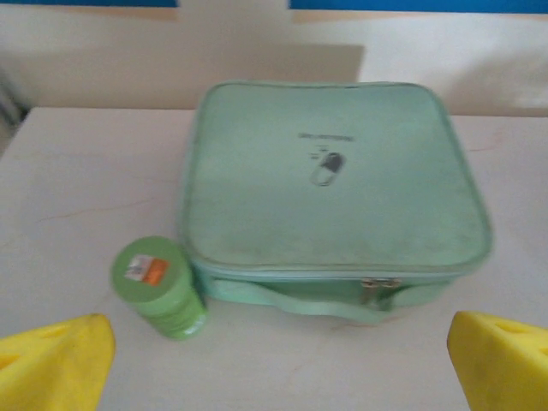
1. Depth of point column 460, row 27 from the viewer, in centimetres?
About 39.1 cm.
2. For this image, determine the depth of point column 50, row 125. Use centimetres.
Close to 45.5 cm.
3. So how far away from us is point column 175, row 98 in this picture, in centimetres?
I'd say 47.6 cm.
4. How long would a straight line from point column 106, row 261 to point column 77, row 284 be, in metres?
Just about 0.033 m.
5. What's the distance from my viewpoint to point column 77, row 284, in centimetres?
It's about 32.9 cm away.
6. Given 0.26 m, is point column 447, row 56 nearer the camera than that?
no
